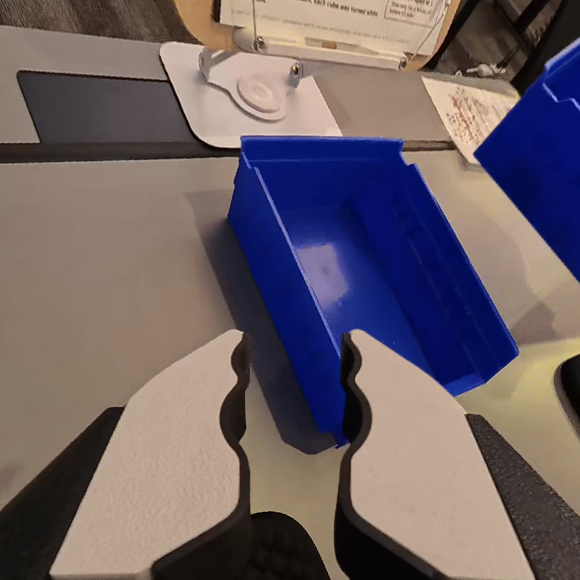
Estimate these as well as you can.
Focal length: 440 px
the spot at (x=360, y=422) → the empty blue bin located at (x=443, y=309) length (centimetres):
44.6
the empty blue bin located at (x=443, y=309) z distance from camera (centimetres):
50.6
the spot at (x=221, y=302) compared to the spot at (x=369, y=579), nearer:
spot at (x=369, y=579)
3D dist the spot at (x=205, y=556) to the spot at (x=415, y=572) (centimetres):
3.2
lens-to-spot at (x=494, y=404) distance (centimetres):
53.2
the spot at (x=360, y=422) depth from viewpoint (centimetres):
9.1
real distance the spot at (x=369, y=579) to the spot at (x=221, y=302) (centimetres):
39.8
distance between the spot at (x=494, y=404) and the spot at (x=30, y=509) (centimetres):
56.7
